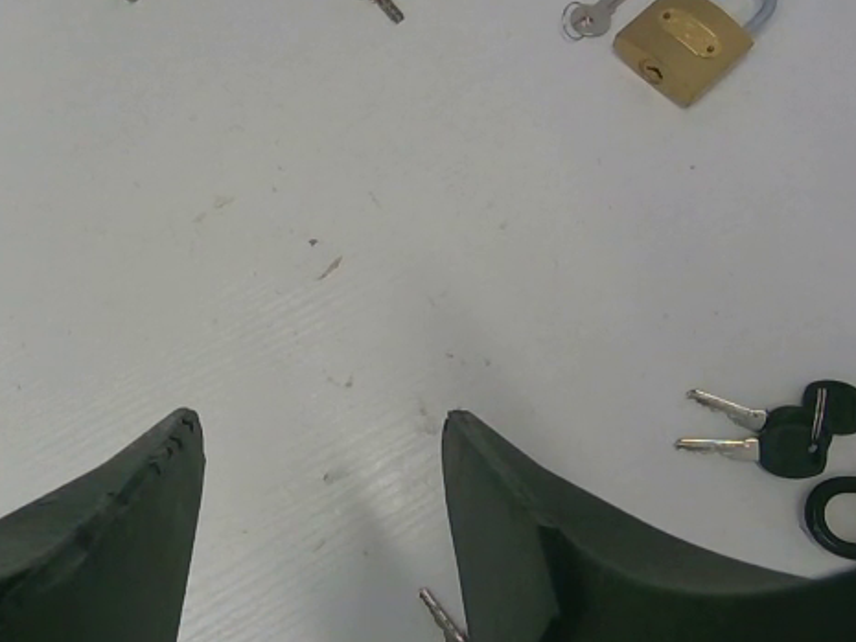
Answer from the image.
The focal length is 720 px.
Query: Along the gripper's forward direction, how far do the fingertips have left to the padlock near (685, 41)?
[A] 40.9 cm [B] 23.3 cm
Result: B
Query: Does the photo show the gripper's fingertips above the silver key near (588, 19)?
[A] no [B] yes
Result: A
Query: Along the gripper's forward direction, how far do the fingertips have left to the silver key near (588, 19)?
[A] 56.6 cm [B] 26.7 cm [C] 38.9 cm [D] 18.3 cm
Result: B
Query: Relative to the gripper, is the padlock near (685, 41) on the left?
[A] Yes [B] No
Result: B
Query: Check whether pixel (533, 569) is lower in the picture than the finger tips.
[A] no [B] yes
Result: B
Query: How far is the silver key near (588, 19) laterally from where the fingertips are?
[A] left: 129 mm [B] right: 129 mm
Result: B
